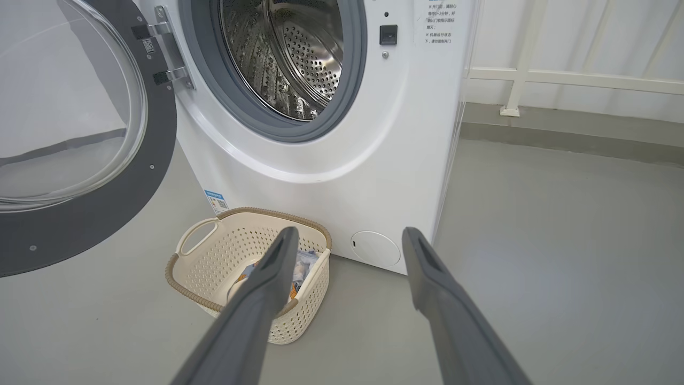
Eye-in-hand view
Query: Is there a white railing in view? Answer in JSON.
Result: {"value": true}
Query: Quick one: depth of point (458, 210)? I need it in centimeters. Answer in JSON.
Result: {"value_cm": 68.4}
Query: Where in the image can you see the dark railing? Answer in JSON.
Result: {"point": null}
